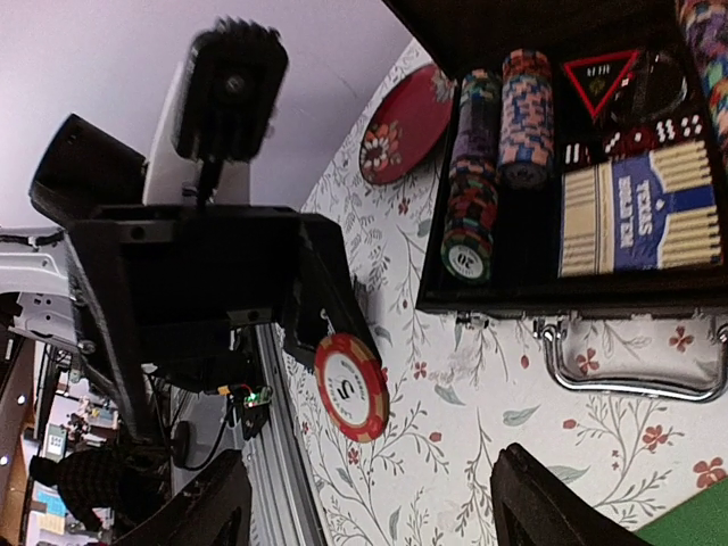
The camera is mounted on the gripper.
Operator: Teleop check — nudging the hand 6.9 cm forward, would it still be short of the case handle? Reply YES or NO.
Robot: YES
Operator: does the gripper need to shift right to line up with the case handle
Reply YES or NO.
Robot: YES
